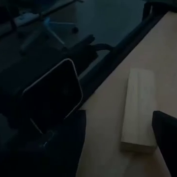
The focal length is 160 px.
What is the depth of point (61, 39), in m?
1.524
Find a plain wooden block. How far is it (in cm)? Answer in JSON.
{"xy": [138, 109], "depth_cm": 12.0}
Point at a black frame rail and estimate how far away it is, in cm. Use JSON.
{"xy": [116, 49], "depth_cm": 19.1}
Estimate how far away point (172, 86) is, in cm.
15.1
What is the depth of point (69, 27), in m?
1.805
